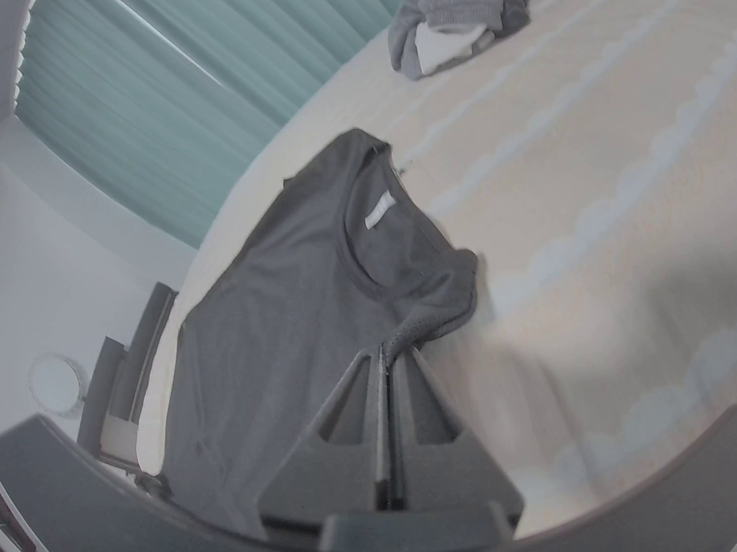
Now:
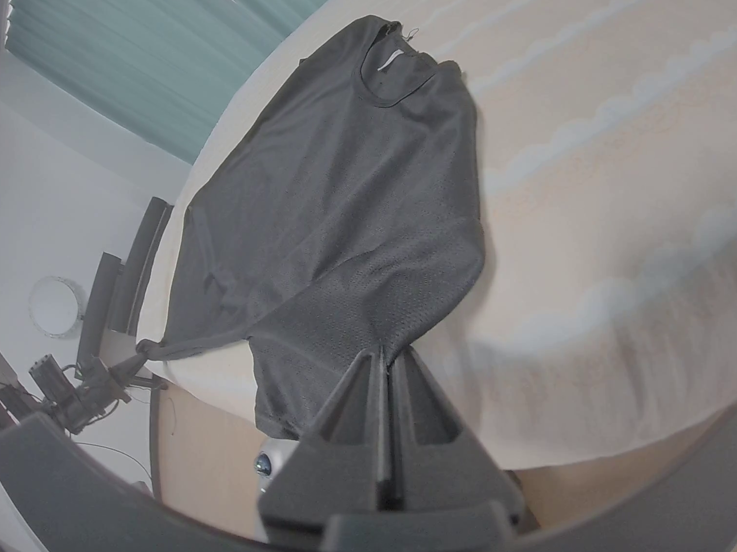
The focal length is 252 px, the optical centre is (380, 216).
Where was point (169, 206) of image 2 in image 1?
[173, 293]
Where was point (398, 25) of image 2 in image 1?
[387, 147]
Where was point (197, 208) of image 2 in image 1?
[190, 332]
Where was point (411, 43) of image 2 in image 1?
[404, 182]
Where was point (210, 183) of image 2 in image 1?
[201, 304]
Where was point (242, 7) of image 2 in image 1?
[238, 97]
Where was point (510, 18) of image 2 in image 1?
[539, 152]
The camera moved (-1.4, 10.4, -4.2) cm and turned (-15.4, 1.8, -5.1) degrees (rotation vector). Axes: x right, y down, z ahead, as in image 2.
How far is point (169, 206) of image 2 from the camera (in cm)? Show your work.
Same point in image 1: (173, 293)
Lens distortion: too large to triangulate
Depth: about 189.6 cm
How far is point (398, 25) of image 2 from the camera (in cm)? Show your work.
Same point in image 1: (387, 147)
Lens distortion: too large to triangulate
Depth: about 27.1 cm
